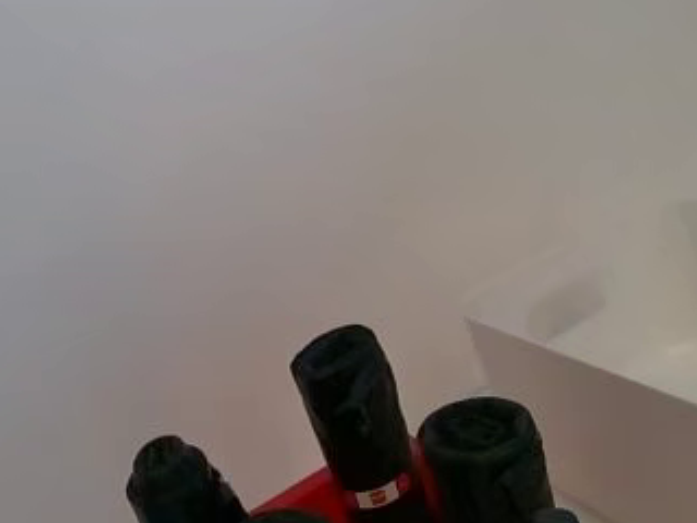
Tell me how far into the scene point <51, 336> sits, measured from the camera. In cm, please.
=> 48.4 cm
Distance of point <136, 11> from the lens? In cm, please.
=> 47.8 cm
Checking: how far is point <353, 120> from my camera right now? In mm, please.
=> 559 mm
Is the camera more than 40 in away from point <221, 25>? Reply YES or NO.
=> NO
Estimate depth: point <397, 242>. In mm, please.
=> 593 mm
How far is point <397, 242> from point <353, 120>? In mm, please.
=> 90 mm
